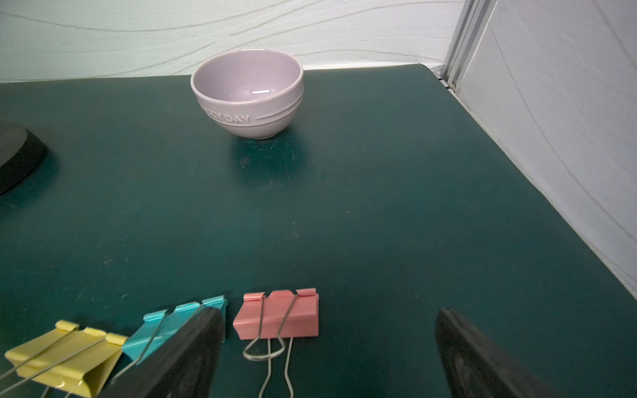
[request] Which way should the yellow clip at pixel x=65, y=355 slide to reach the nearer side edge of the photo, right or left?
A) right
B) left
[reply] B)
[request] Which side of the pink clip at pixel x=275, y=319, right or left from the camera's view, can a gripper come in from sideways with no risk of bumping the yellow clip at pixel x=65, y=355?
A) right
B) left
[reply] A)
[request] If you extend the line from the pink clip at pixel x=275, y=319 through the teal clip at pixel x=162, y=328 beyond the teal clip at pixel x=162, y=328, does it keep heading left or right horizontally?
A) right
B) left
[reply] B)
